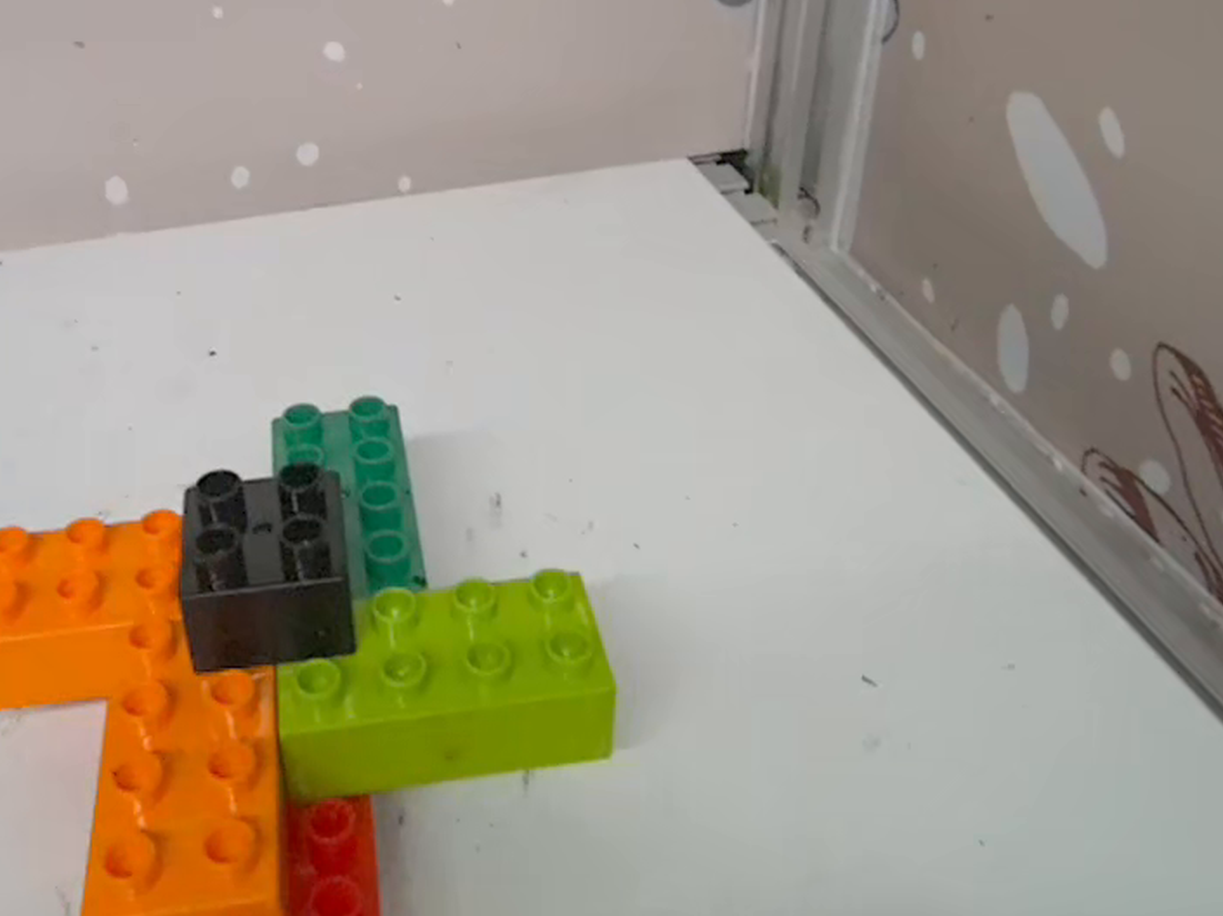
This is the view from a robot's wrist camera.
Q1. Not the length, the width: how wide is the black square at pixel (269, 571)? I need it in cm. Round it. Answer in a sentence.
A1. The physical width of the black square at pixel (269, 571) comes out to 3 cm.

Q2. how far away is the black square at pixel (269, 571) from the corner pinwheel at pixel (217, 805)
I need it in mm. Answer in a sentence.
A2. The distance of the corner pinwheel at pixel (217, 805) from the black square at pixel (269, 571) is about 42 mm.

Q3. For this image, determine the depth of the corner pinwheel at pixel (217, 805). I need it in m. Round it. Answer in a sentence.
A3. The corner pinwheel at pixel (217, 805) is at a depth of 0.20 m.

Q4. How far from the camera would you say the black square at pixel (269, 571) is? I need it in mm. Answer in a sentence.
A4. Relative to the camera, the black square at pixel (269, 571) sits at a depth of 224 mm.

